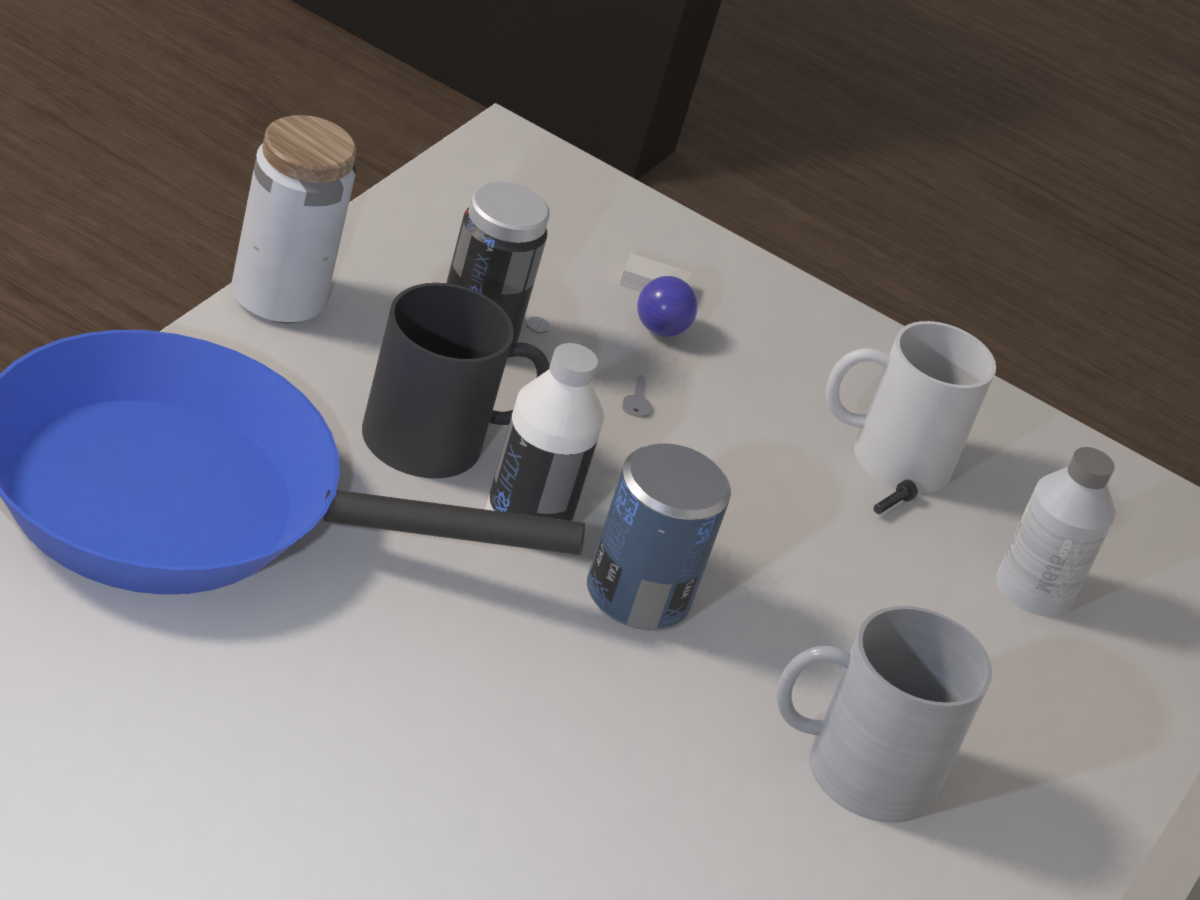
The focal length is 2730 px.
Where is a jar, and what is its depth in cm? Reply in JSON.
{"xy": [501, 246], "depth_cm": 196.9}
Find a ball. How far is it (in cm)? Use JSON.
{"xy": [667, 306], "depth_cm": 207.8}
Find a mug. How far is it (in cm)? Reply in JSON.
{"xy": [917, 403], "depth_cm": 198.6}
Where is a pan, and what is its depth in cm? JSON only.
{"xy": [191, 466], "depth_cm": 185.8}
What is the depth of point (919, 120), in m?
3.685
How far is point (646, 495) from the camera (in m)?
1.783
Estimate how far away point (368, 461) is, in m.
1.913
